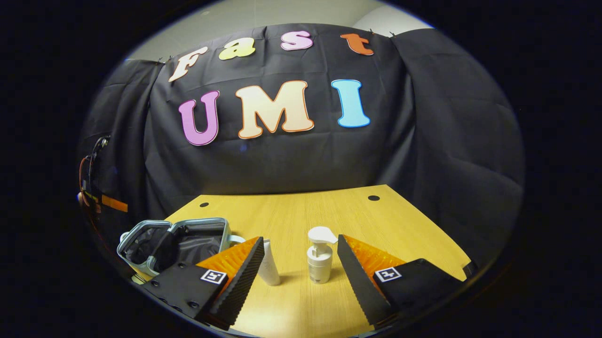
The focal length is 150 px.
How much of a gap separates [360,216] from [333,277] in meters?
0.30

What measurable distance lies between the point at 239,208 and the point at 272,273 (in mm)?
465

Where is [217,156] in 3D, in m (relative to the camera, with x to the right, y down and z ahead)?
(-0.431, -0.105, 0.698)

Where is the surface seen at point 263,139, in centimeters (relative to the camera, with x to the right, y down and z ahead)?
(-17.9, -18.7, 68.5)

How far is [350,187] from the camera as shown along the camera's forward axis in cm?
77.8

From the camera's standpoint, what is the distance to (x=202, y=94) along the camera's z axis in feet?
1.94

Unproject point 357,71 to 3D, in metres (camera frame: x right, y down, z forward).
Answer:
(0.316, -0.648, 0.603)

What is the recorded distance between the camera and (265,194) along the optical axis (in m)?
0.77

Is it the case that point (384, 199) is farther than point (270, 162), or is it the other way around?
point (270, 162)

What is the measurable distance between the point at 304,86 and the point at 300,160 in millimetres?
432

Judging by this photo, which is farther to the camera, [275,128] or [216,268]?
[275,128]

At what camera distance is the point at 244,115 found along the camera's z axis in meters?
0.65

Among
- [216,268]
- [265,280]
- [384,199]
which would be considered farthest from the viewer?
[384,199]

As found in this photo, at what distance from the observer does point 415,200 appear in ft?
2.45

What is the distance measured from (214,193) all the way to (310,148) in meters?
0.61

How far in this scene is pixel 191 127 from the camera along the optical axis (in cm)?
63.7

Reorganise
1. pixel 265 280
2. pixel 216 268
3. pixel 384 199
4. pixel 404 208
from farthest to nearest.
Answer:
pixel 384 199 > pixel 404 208 > pixel 265 280 > pixel 216 268

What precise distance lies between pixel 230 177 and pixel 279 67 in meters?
0.71

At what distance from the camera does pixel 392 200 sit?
0.58 metres

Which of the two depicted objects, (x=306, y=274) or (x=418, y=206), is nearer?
(x=306, y=274)

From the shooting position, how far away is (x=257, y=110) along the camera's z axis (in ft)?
2.12

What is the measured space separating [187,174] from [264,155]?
52.0 cm

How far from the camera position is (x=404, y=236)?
34.6 centimetres
